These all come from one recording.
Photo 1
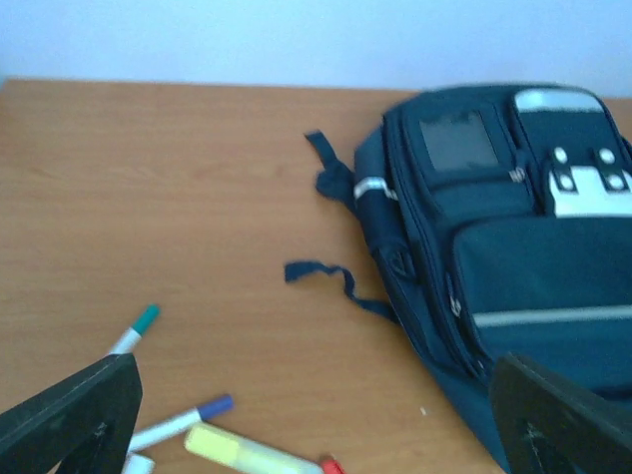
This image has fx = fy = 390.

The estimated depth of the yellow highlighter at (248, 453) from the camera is 32.1 centimetres.
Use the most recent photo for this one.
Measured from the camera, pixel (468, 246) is 38.3 centimetres away.
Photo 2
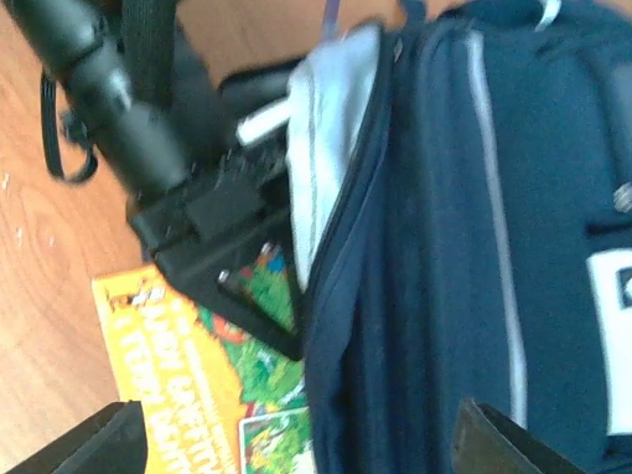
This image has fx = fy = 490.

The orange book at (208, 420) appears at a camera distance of 21.8 centimetres.
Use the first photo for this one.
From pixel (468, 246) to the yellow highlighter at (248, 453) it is 27.5 centimetres.
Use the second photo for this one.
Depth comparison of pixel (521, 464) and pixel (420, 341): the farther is pixel (420, 341).
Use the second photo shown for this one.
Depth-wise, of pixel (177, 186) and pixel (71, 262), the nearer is pixel (177, 186).
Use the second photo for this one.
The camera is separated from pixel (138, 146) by 18.4 centimetres.
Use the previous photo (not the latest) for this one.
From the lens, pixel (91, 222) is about 45.6 centimetres away.
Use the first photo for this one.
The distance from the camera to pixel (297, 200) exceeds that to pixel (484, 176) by 7.6 centimetres.
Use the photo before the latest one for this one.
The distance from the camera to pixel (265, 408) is 35.6 centimetres.
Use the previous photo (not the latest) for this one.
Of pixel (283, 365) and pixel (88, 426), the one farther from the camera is pixel (283, 365).
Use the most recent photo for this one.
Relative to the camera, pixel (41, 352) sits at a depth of 28.3 centimetres.
